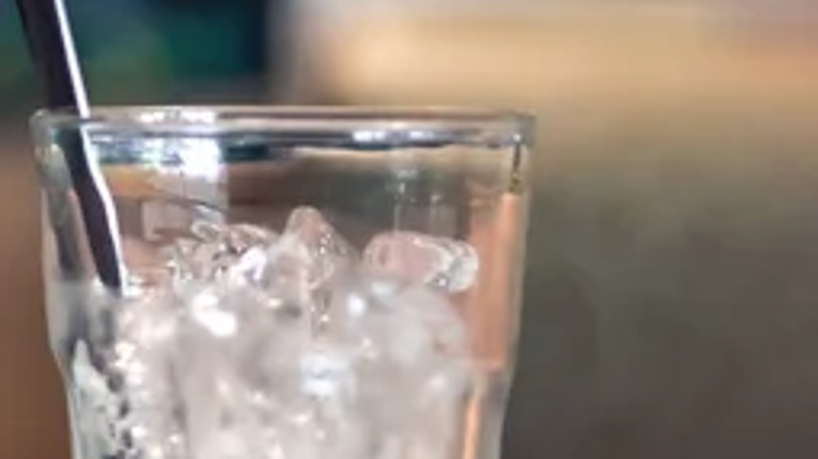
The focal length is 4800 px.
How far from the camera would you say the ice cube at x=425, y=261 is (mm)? 856
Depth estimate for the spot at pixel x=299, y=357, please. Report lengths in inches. 33.0
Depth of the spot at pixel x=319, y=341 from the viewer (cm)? 84.0
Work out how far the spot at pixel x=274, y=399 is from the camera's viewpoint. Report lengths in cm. 84.0
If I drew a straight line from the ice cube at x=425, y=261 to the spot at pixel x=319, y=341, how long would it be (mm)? 29
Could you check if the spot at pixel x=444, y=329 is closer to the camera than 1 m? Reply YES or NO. YES
